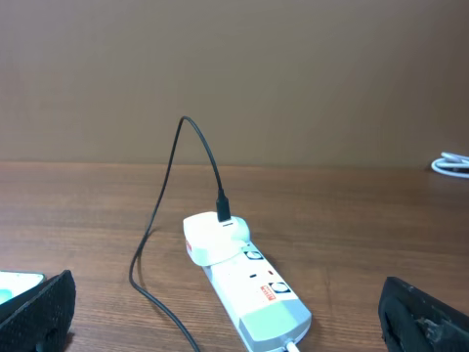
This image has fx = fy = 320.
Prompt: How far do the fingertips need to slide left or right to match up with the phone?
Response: 24.6 cm to the left, roughly.

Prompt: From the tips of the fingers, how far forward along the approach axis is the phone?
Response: Approximately 19.2 cm.

